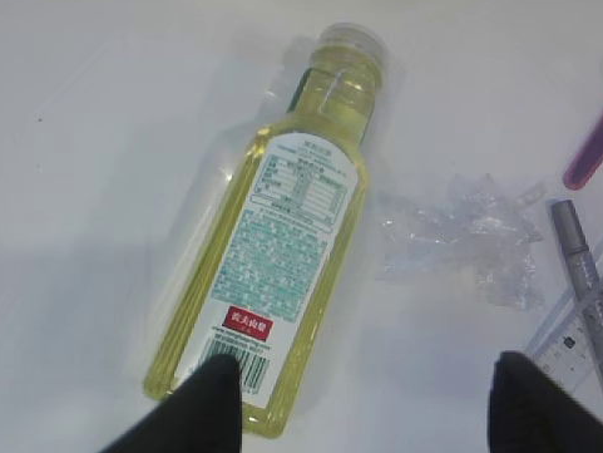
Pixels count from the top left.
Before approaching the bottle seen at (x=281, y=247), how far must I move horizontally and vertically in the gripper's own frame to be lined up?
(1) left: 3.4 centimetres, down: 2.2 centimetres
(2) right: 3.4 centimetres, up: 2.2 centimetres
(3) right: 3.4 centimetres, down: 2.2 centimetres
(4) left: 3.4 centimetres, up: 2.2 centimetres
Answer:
(1) left: 3.4 centimetres, down: 2.2 centimetres
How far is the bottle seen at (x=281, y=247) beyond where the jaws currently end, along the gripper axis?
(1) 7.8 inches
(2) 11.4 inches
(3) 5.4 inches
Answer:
(3) 5.4 inches
